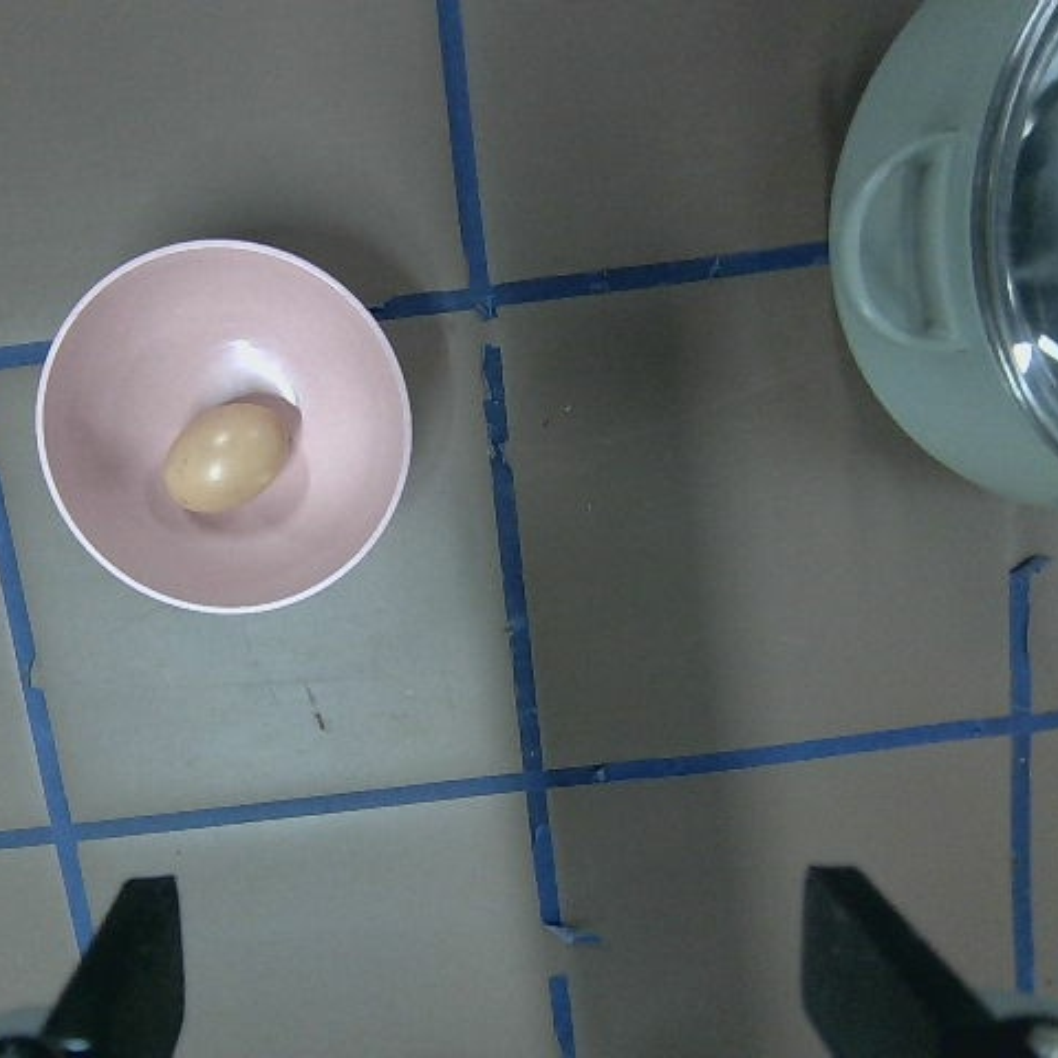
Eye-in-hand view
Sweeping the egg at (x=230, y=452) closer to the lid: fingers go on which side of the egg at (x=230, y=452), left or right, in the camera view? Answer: left
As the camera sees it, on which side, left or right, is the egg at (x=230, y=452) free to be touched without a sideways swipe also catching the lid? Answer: left
